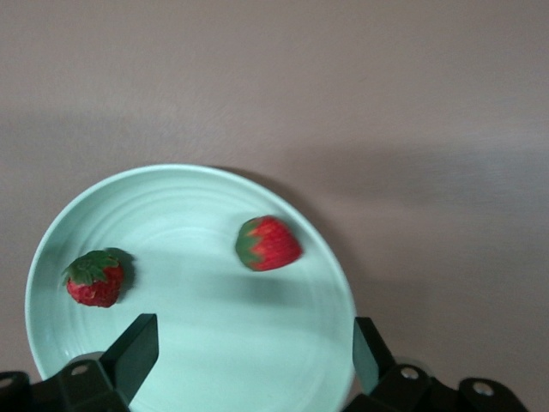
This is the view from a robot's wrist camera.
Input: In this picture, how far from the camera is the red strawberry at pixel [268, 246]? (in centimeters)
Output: Roughly 17.9 centimeters.
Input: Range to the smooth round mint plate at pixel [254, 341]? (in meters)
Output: About 0.211 meters from the camera.
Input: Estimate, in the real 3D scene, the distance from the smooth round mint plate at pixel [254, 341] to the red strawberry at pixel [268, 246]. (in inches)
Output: Approximately 2.8 inches.
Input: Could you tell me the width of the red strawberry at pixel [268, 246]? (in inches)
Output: I'd put it at 1.3 inches.
